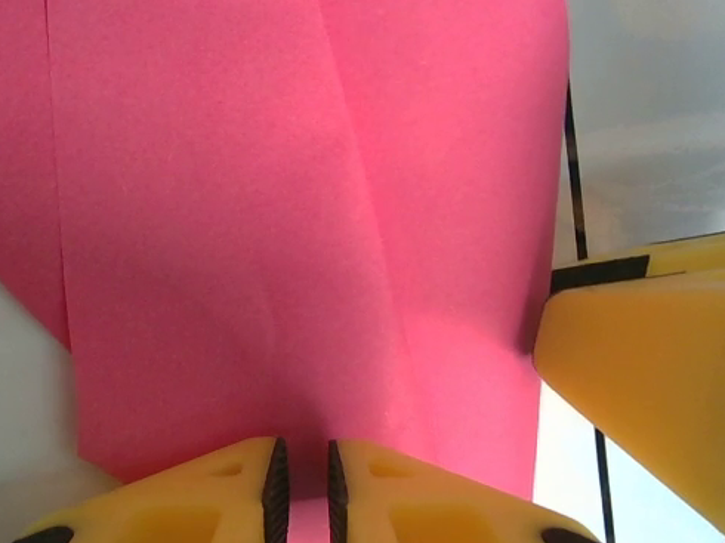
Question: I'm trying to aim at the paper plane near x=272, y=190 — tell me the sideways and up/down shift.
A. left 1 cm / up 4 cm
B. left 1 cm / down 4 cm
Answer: A

